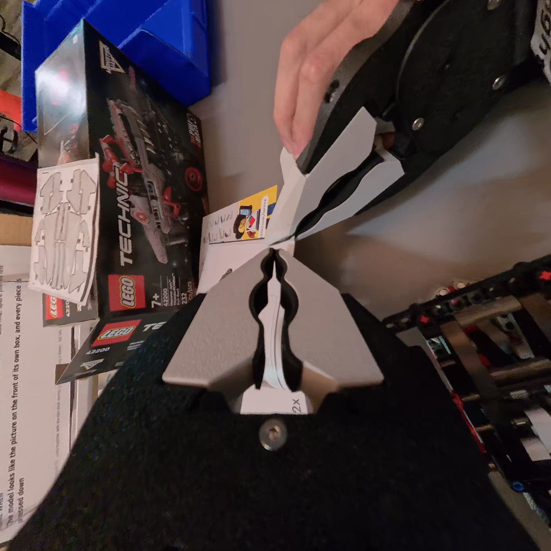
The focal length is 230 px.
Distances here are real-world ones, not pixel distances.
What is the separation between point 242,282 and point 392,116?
0.375ft

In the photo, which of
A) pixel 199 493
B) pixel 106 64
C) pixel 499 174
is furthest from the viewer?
pixel 106 64

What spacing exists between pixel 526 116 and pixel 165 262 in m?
0.330

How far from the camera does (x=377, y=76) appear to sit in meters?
0.101

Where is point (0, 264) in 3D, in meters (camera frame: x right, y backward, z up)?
(-0.274, -0.230, 0.011)

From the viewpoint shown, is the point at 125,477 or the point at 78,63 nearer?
the point at 125,477

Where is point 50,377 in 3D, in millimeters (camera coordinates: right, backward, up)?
(-236, -242, -107)

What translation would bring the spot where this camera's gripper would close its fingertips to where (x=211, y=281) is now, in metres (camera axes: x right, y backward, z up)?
(-0.068, -0.094, -0.021)

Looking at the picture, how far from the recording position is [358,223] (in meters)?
0.230

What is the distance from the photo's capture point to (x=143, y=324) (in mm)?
219

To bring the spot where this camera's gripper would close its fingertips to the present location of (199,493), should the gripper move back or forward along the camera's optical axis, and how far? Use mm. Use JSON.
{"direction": "back", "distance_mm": 111}

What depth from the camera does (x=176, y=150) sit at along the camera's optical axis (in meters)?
0.274

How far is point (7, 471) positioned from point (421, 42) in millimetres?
441

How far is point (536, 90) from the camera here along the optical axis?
176 mm

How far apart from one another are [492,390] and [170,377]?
13.4cm

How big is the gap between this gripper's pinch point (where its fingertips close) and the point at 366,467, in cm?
12.1

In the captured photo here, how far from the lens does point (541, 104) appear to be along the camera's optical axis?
0.175 m

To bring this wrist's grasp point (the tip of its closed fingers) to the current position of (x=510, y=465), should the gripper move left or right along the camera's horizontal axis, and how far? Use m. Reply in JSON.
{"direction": "right", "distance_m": 0.124}

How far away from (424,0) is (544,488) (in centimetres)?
22.0

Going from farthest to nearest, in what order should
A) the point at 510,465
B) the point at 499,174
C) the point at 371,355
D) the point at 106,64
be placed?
1. the point at 106,64
2. the point at 499,174
3. the point at 510,465
4. the point at 371,355

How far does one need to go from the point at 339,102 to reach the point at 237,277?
0.091m

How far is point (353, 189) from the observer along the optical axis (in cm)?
14.9

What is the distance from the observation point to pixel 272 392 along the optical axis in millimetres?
255

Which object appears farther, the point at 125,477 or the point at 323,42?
the point at 323,42

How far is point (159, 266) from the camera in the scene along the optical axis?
0.230 metres

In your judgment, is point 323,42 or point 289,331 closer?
point 289,331

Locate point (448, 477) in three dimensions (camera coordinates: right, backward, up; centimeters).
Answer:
(3.3, -4.4, -3.9)
